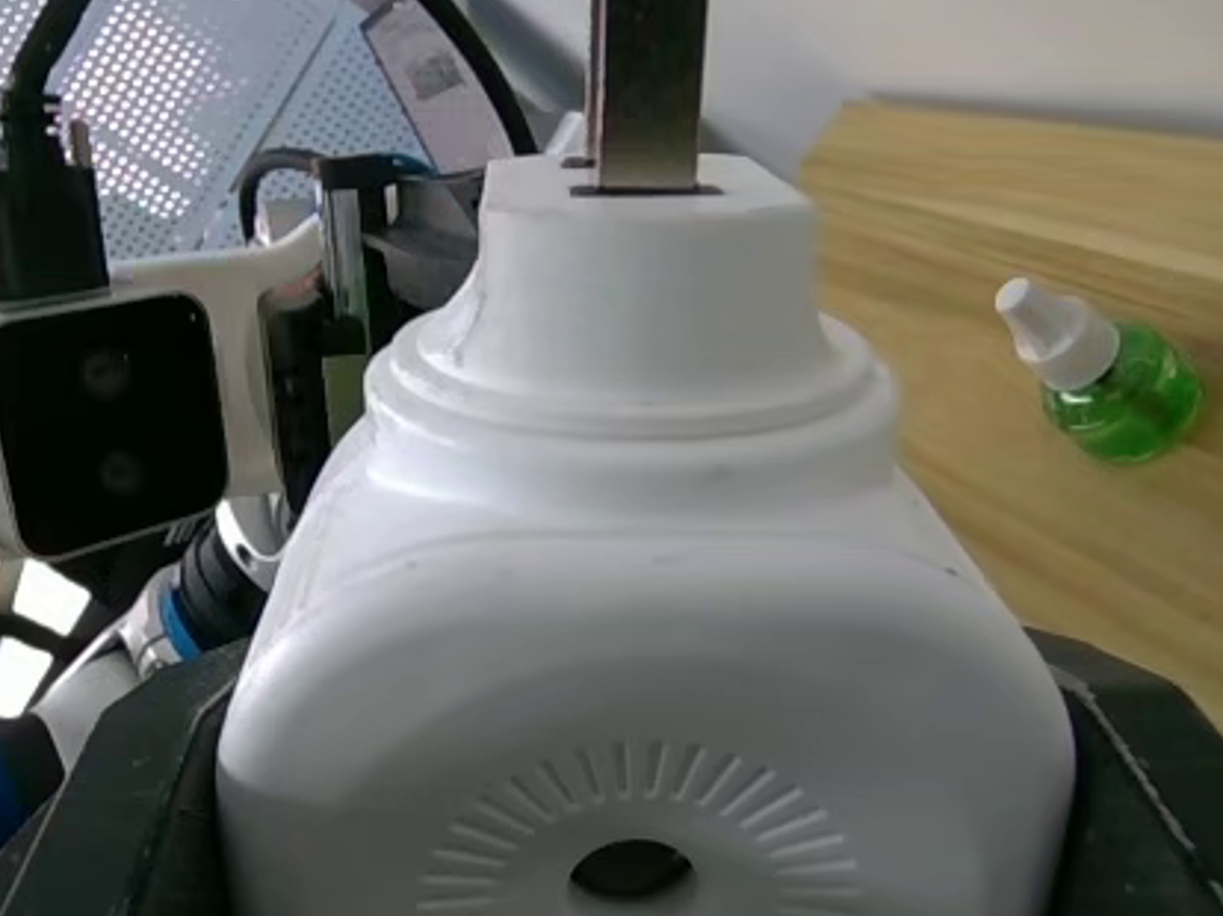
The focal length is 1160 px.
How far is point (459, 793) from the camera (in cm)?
7.2
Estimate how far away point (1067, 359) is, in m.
0.385
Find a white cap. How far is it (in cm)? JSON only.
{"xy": [1064, 338], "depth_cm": 38.3}
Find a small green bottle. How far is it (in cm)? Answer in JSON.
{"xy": [1118, 382], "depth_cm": 39.4}
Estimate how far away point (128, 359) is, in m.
0.188
